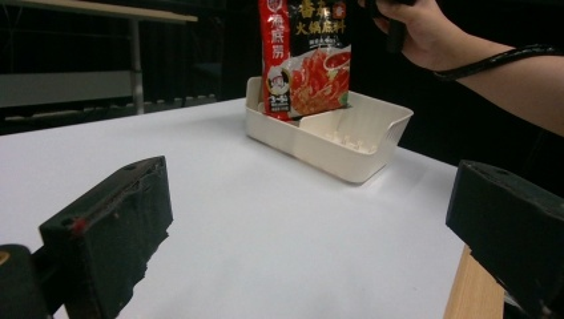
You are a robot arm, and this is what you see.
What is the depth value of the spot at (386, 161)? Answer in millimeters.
441 mm
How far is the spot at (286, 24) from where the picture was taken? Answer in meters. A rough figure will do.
0.40 m
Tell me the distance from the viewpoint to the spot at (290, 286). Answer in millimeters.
229 mm
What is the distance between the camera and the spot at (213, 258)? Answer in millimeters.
242 mm
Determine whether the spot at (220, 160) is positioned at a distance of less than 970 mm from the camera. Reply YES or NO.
YES
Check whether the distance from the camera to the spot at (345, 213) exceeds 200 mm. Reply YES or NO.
YES
